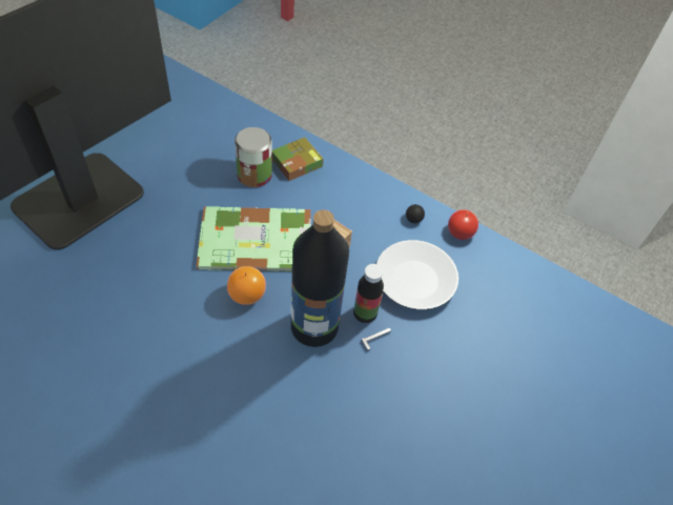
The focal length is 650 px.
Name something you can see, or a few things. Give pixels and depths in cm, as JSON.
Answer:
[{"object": "can", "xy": [253, 157], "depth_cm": 129.4}, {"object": "plate", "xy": [417, 274], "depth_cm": 126.3}, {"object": "book", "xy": [249, 238], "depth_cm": 127.8}, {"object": "bottle", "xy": [318, 281], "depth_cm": 98.8}]

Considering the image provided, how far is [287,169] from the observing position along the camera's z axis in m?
1.371

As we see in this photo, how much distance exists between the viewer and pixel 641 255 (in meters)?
2.232

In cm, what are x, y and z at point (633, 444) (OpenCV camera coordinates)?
(50.1, 32.4, 109.1)

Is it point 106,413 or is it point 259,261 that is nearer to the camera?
point 106,413

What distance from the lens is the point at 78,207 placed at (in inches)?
50.59

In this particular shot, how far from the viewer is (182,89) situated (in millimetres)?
1538

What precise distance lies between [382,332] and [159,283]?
42.6 centimetres

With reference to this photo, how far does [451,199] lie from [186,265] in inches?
51.45

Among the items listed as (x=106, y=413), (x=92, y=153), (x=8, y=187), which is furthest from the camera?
(x=92, y=153)

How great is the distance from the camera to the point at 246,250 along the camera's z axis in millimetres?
1259

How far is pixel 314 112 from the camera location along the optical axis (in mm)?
2546

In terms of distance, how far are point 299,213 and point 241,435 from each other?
472 mm

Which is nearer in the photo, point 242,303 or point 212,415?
point 212,415

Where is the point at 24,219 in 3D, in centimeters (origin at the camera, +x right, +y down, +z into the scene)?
(-61.1, -6.5, 126.7)

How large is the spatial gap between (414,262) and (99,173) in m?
0.680

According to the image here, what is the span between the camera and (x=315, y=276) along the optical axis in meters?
0.977

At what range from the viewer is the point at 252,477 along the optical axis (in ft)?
3.329
